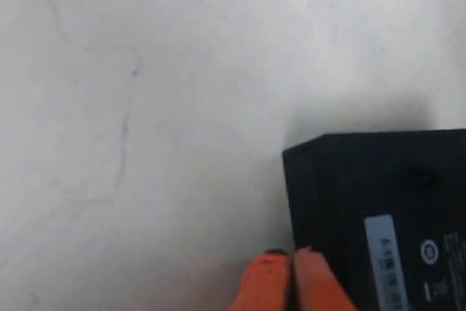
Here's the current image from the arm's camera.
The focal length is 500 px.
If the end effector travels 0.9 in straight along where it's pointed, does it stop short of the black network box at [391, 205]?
No.
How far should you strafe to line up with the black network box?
0.9 in right.
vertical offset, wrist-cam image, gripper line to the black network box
0.7 in up.
